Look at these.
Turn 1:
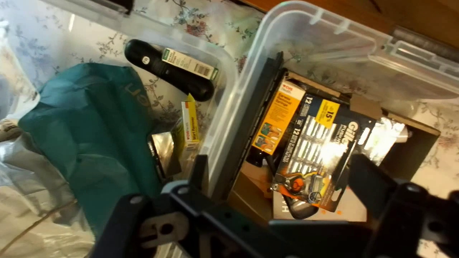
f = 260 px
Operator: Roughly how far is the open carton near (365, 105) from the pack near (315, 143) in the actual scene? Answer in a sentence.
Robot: My estimate is 10.8 cm.
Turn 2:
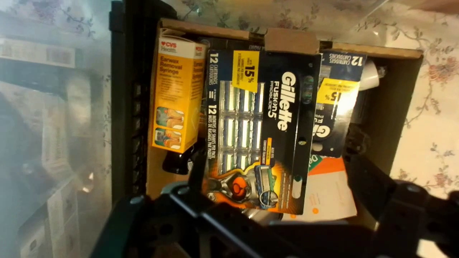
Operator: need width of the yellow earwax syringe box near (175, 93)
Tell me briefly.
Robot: 5.9 cm, roughly.
